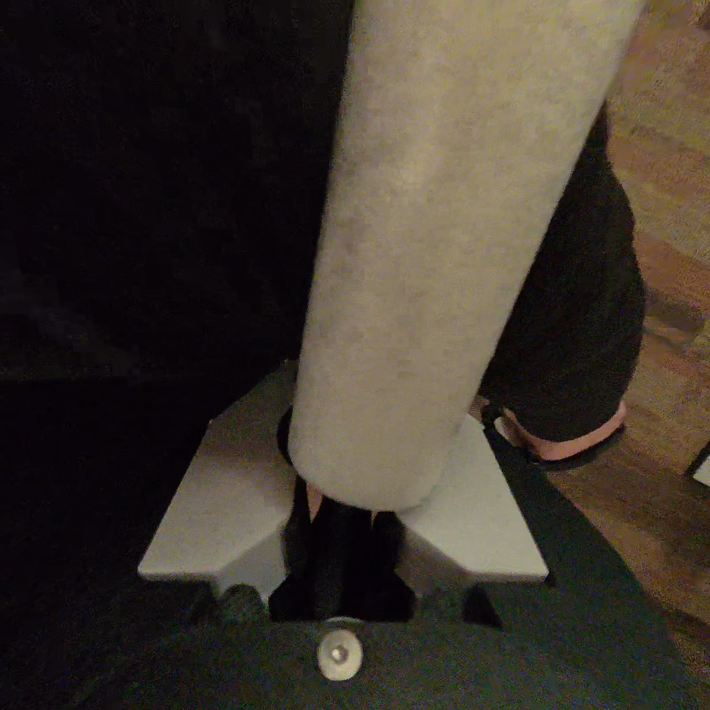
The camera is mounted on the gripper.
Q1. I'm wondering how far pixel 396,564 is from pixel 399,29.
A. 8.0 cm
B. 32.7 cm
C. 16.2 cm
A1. A.

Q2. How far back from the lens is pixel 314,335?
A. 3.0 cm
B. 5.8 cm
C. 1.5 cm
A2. B.

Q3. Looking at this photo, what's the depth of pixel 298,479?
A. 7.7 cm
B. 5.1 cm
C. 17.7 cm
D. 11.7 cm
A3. A.

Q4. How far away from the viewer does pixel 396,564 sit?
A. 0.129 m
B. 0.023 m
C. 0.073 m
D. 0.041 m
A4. C.

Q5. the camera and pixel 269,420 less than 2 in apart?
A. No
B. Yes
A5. A.

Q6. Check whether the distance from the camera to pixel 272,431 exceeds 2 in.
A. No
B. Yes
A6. B.

